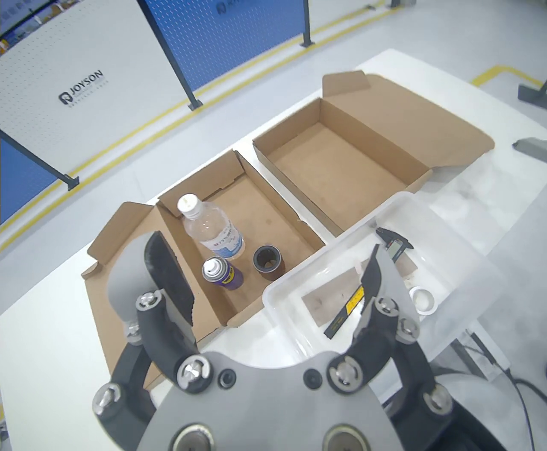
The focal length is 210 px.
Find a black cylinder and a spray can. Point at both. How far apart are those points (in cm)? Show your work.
Black cylinder: pixel (273, 267), depth ≈ 34.2 cm
Spray can: pixel (222, 273), depth ≈ 32.9 cm
Gap across the image ≈ 8.3 cm
Depth gap = 34.2 − 32.9 = 1.3 cm
Straight-line distance = √(gap across the image² + depth gap²) = √(8.3² + 1.3²) = 8.4 cm
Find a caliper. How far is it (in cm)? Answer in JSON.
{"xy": [395, 245], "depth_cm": 37.7}
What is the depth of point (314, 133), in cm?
54.2
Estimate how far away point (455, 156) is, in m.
0.38
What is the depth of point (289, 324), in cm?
36.7
